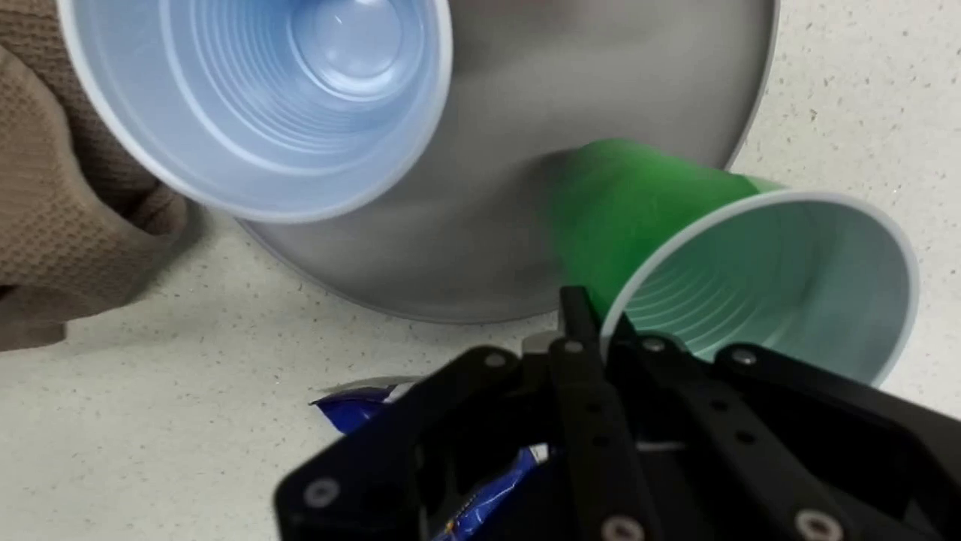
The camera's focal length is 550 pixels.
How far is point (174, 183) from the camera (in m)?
0.14
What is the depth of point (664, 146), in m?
0.27
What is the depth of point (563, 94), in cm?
25.5
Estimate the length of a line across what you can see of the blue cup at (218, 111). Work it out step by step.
True span ≈ 8.5 cm
Endpoints: (97, 111), (442, 111)
Span in the image = 442 − 97 = 345 px
